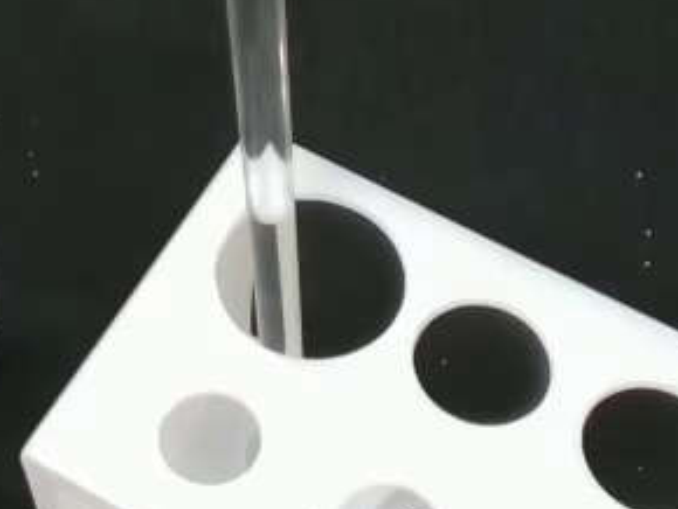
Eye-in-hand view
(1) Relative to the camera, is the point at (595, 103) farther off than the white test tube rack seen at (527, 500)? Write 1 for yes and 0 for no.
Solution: 1
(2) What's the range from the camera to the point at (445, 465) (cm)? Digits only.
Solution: 21.5
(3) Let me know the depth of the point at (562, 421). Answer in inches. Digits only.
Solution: 8.7
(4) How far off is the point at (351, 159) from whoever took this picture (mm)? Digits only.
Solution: 348
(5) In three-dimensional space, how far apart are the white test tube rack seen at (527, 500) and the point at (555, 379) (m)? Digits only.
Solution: 0.021
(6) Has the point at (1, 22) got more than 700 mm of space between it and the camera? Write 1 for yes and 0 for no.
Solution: 0
